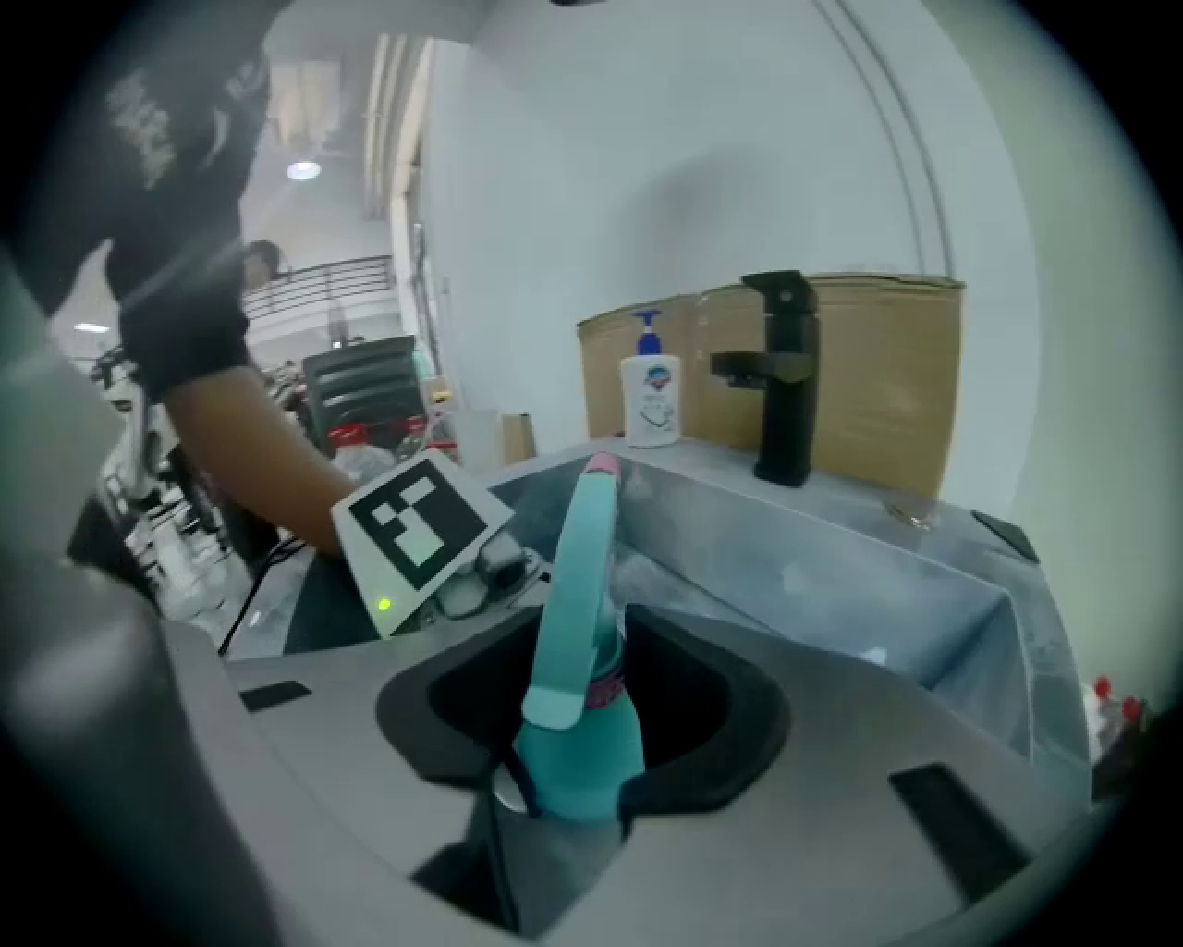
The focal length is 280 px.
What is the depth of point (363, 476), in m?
0.79
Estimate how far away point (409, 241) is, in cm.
349.8
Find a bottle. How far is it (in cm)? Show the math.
Location: (651, 376)
Edges: (621, 378), (679, 378)
Span in the image = 679 - 621 = 58 px
Actual span: about 7.4 cm
Distance from the camera = focal length * actual span / span in the image = 280 * 7.4 / 58 = 35.7 cm
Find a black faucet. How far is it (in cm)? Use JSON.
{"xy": [782, 370], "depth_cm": 13.8}
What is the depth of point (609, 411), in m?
0.56
